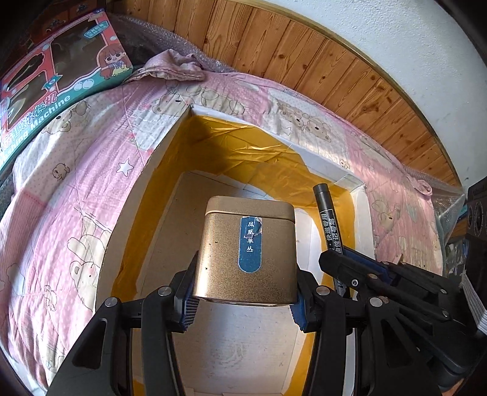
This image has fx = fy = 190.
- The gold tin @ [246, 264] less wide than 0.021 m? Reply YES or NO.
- NO
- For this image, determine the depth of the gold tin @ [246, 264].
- 7.7 cm
